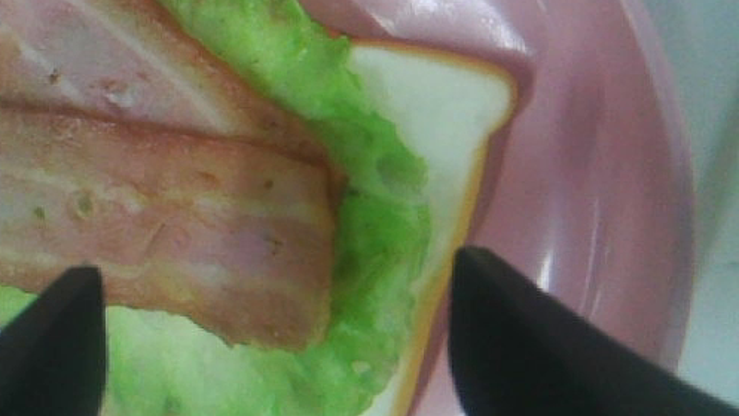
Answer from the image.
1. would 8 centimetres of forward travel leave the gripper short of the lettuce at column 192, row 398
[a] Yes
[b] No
[b]
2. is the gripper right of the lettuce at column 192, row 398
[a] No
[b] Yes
[b]
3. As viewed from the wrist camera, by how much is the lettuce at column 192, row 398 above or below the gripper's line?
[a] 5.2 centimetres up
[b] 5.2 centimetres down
[b]
